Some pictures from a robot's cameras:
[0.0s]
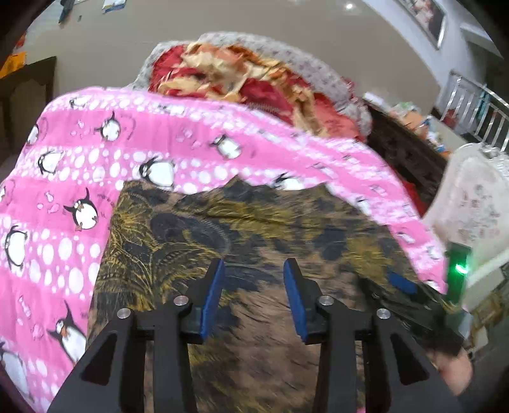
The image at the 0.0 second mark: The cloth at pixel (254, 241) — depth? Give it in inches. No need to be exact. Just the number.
8

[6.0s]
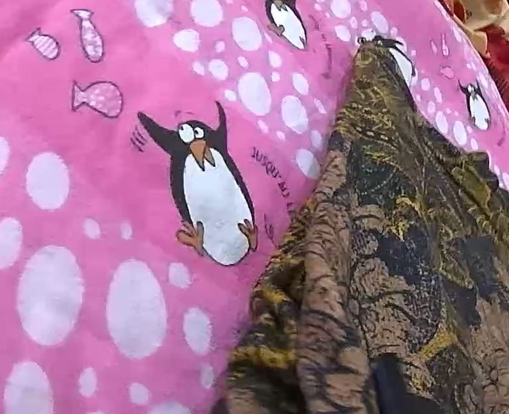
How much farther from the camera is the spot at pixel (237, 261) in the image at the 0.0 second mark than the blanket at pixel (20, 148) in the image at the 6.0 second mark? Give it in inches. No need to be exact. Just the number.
4

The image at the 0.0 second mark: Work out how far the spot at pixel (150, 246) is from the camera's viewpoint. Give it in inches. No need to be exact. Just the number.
6

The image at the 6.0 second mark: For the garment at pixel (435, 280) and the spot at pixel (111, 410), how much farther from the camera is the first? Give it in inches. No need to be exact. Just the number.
3

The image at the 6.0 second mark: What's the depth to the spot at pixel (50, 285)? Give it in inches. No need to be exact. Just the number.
3

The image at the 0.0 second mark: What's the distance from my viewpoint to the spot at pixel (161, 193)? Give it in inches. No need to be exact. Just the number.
8

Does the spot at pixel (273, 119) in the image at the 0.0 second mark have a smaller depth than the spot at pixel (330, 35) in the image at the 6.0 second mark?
No

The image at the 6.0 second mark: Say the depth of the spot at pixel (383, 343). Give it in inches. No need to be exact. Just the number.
5

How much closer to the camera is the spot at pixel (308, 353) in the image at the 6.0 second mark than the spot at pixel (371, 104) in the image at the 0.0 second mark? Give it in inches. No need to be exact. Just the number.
40

